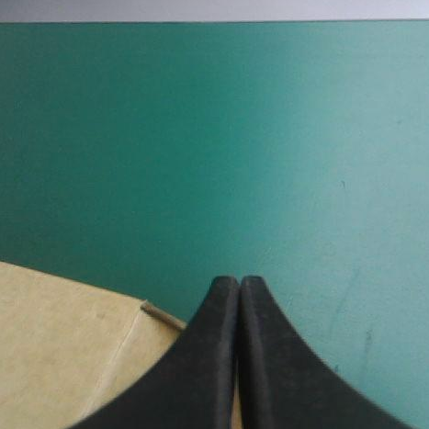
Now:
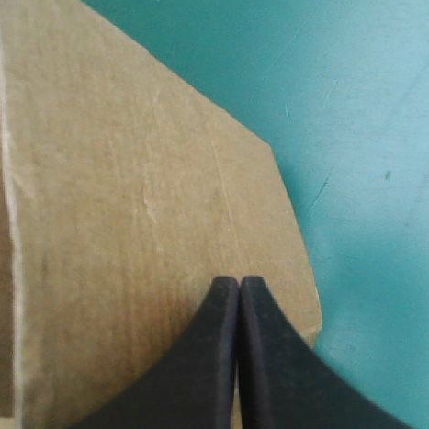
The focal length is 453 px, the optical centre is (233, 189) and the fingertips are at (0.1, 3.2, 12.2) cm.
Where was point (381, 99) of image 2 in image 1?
[323, 310]
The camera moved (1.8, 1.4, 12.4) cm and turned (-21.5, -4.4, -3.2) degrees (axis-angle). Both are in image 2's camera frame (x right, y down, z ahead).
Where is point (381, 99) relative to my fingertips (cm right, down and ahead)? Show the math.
Same point in image 1: (323, 310)
Lens distortion: small
Corrected for the turn = (323, 310) rotated by (21.5, 4.4, 3.2) degrees = (355, 143)
Shift in y = 143 - 99 = 44 px
Pixels from centre = 143 - 189 = -46 px
Depth = (focal length × move down - pixels from centre × move ahead) / shift = (453 × 1.4 - (-46) × 12.4) / 44 = (634.2 - (-570.4)) / 44 = 1204.6 / 44 = 27.4 cm
Right of the camera = (x - centre x) × depth / focal length = (381 - 233) × 27.4 / 453 = 9.0 cm
Down from the camera = (y - centre y) × depth / focal length = (99 - 189) × 27.4 / 453 = -5.4 cm
Offset = (right, down, depth) - fingertips = (9.0, -5.4, 27.4) - (0.1, 3.2, 12.2) = (8.9, -8.6, 15.2) cm
Between the fingers? no
